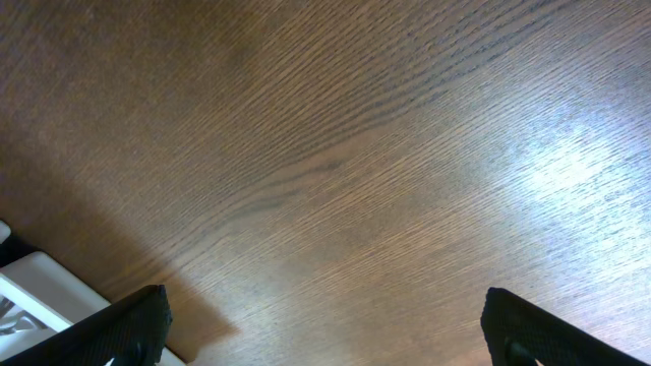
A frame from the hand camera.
### Taking depth into account, what's the distance between the spot at pixel (x=310, y=176) and the spot at pixel (x=594, y=291)?
23.3 cm

### Let me check the distance from the spot at pixel (x=318, y=189) to the spot at pixel (x=285, y=26).
10.3 cm

### I want to know how far the spot at pixel (x=439, y=73) is from the camera.
18.4 cm

### Where along the depth axis is the spot at pixel (x=594, y=291), counting from the camera?
24.9 cm

### Identify the one closer to the camera: the spot at pixel (x=285, y=26) or the spot at pixel (x=46, y=200).
The spot at pixel (x=285, y=26)

